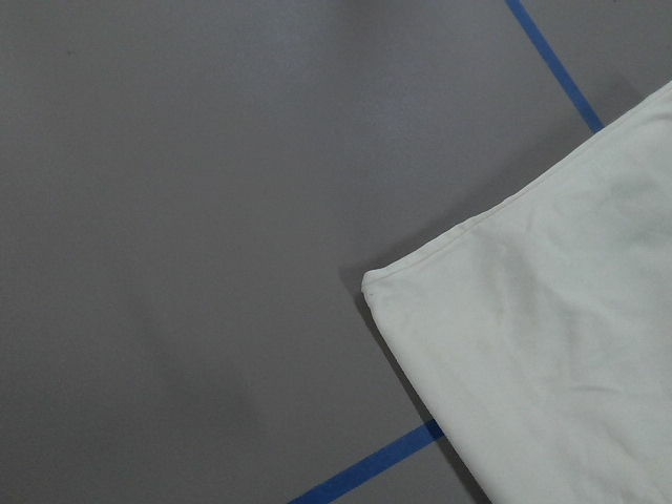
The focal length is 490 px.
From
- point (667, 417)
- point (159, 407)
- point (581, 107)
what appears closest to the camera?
point (159, 407)

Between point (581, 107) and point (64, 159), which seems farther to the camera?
point (581, 107)

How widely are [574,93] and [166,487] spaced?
33.4 cm

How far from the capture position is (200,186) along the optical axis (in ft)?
0.901

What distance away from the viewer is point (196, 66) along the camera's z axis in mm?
293

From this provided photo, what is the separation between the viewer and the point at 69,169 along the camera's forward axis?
26.9cm

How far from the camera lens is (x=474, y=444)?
0.253 meters

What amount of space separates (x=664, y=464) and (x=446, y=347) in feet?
0.433

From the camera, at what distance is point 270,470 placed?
243 mm

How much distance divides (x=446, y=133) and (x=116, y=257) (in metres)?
0.204

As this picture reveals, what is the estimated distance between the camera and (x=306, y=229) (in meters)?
0.276

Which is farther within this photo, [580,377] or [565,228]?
[565,228]

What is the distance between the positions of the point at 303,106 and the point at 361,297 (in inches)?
4.74

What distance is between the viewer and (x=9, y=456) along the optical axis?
231mm

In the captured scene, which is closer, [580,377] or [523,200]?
[580,377]

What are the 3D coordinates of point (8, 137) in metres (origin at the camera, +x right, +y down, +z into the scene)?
(-0.181, -0.065, 0.269)

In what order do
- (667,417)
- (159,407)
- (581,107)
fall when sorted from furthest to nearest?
1. (581,107)
2. (667,417)
3. (159,407)

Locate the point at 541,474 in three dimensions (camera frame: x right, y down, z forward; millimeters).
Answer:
(107, 114, 254)

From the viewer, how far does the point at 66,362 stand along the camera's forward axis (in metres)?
0.244

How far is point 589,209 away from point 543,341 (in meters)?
0.090

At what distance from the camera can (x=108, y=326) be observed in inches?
9.87

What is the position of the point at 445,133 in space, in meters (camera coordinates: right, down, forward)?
(0.067, -0.075, 0.301)

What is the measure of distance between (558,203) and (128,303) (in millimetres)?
254
